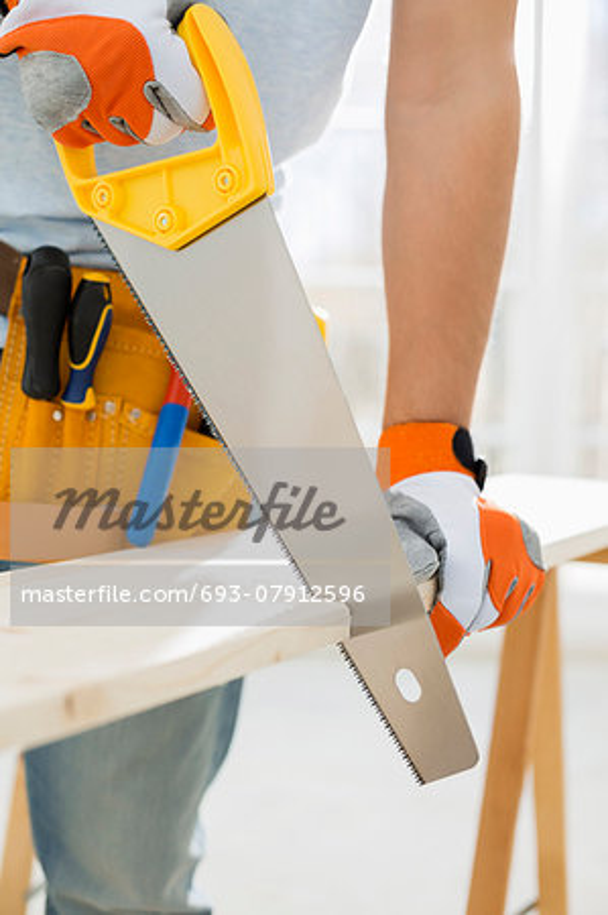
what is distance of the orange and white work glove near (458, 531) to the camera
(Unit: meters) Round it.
1.10 meters
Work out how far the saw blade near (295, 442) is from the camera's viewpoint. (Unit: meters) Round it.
1.02 meters
